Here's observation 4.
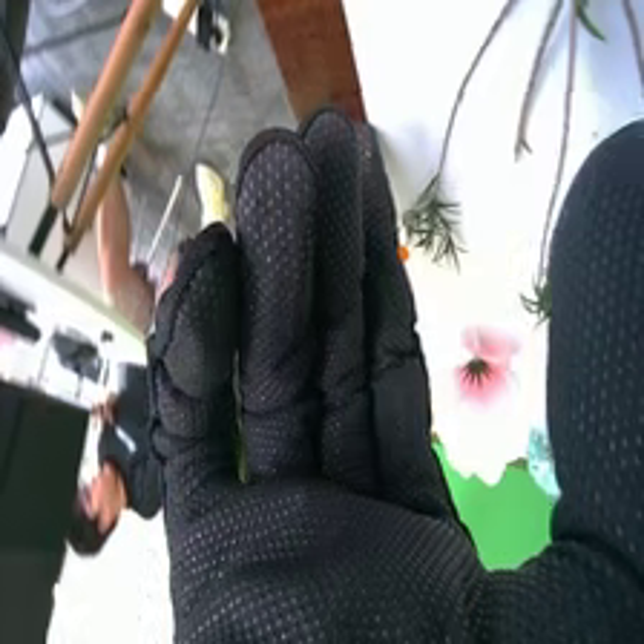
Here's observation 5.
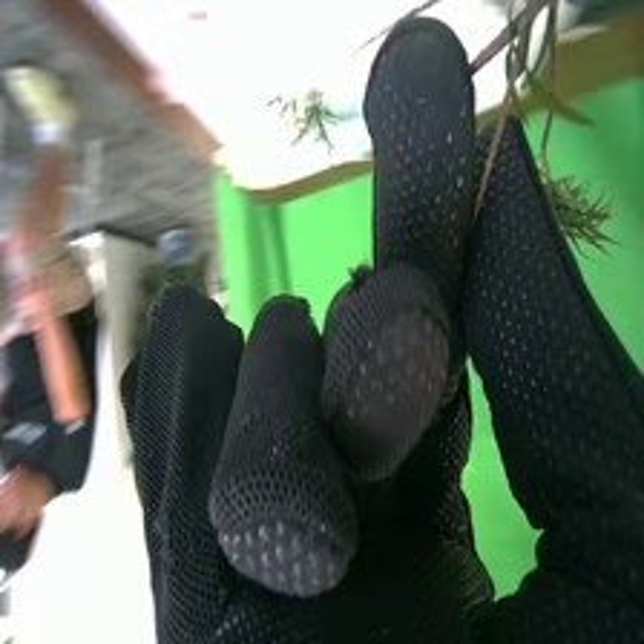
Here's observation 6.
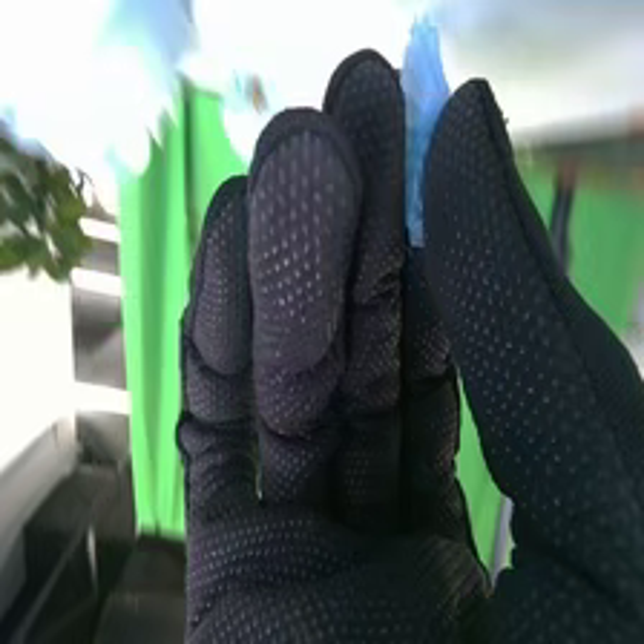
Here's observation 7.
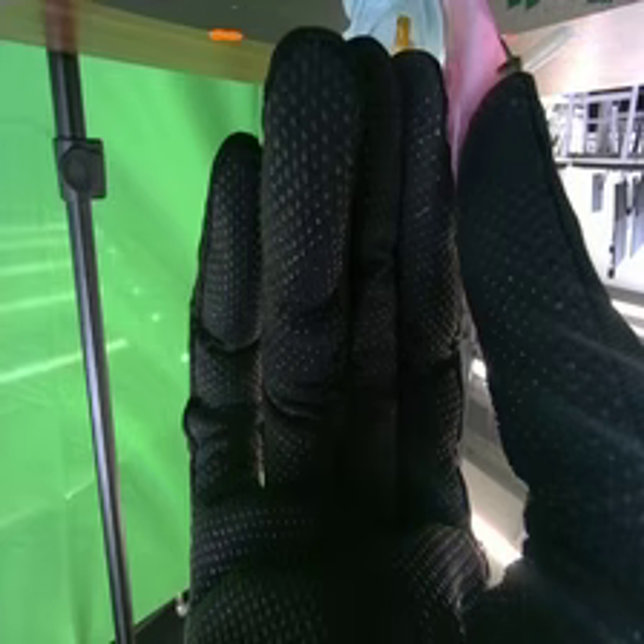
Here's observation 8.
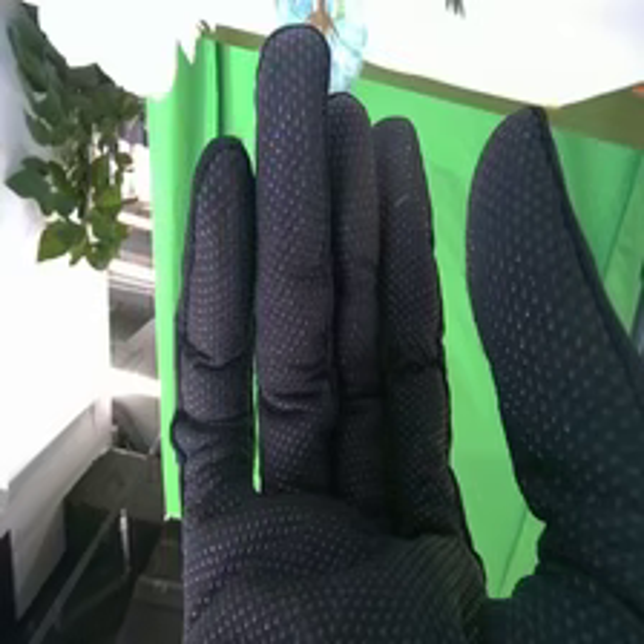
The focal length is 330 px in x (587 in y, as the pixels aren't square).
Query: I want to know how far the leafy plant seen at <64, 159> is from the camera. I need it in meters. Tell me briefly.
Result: Somewhere near 2.41 metres.
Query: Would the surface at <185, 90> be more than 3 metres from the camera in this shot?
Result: no
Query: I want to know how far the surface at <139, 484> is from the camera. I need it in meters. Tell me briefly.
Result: Close to 3.00 metres.
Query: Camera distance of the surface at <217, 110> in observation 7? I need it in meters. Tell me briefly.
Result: About 1.10 metres.
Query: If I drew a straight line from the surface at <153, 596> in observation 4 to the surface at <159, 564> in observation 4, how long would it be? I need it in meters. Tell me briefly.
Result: Straight line: 0.14 metres.
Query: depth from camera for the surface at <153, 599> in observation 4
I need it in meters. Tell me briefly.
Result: Close to 2.67 metres.
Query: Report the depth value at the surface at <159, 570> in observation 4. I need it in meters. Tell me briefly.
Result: Depth: 2.70 metres.
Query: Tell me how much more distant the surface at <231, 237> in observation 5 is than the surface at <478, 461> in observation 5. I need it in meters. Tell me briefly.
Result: Around 0.28 metres, I think.
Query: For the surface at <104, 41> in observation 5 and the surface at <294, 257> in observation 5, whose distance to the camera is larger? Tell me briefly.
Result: Farther: the surface at <294, 257> in observation 5
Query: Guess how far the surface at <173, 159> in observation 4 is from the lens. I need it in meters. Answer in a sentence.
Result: It's about 1.70 metres away.
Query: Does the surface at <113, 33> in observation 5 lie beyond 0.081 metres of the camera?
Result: yes
